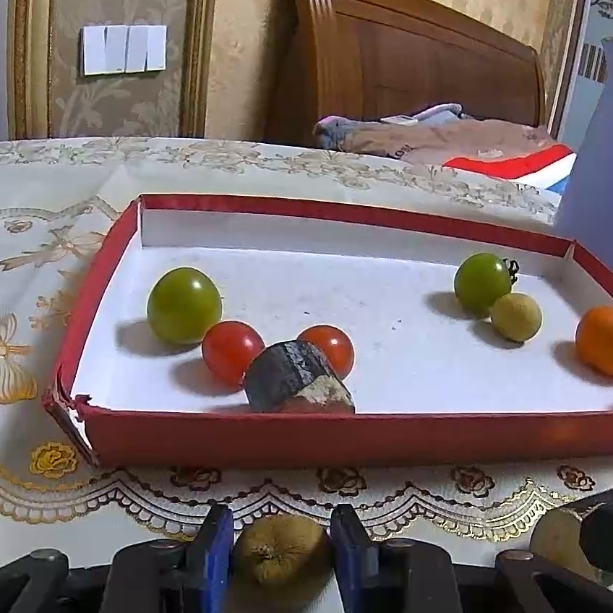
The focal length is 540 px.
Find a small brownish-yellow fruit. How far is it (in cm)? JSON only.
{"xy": [280, 548], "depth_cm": 13.3}
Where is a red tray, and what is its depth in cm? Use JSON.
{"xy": [436, 385], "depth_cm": 25.0}
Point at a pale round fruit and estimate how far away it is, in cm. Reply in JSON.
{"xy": [517, 316], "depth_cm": 27.8}
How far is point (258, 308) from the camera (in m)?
0.285
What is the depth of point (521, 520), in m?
0.189
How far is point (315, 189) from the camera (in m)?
0.474
